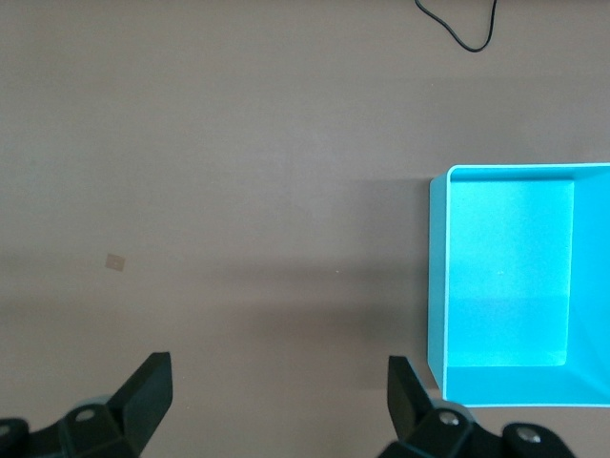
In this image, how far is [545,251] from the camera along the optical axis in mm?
569

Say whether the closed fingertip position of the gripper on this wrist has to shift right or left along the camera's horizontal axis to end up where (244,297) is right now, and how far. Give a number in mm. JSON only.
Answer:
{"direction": "left", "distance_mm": 89}

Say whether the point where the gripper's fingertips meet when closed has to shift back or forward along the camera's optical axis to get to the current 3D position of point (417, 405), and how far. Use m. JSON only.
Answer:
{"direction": "back", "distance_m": 0.050}

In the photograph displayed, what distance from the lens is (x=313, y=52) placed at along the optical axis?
1.844ft

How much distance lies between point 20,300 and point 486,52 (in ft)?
2.744

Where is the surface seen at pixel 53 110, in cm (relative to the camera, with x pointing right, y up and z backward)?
(-40.0, 19.0, -57.6)

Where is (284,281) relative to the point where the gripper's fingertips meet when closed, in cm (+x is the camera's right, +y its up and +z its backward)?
(-2.5, -2.0, -42.2)

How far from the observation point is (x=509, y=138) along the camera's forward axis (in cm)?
56.4

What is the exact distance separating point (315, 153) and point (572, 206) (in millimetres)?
404

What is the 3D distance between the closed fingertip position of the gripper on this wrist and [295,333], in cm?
43.9

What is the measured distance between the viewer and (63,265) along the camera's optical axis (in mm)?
592

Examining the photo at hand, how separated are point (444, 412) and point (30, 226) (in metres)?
0.685

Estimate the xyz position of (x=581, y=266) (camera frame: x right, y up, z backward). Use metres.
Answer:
(0.415, -0.055, -0.552)

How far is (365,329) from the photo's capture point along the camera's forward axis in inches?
23.11

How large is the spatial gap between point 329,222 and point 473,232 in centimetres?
22.4

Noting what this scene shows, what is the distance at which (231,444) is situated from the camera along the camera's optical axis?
1.985 ft

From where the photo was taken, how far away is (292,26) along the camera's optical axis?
0.560 m

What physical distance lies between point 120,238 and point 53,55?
0.301m

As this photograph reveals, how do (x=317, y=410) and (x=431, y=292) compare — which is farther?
(x=317, y=410)

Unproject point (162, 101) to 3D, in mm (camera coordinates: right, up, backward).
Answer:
(-226, 201, -571)

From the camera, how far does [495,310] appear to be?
1.890 ft

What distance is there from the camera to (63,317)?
597 millimetres

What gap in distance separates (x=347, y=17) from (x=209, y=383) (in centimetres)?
61.5
